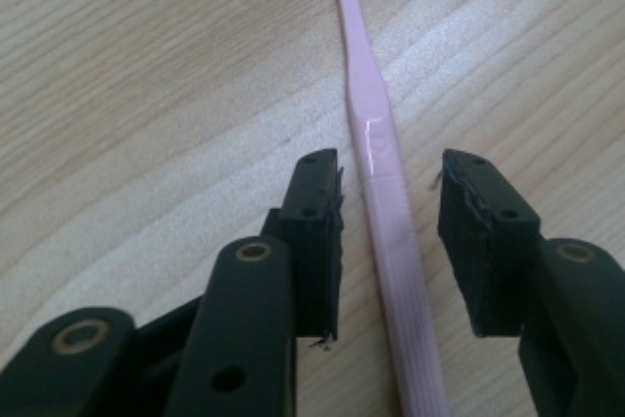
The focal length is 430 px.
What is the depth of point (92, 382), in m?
0.051
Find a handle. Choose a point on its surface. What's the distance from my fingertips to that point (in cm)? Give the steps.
Where the fingertips would meet: at (401, 200), depth ≈ 11.2 cm
Handle: at (379, 163), depth ≈ 13.2 cm
Forward = object depth - fingertip depth = 13.2 - 11.2 = 2.0 cm
Right of the fingertips ≈ -0.5 cm
Down from the fingertips ≈ -1.1 cm
Total distance = √(forward² + right² + down²) = √(2.0² + (-0.5)² + (-1.1)²) = 2.3 cm
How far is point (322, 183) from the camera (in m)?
0.089
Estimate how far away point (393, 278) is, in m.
0.126
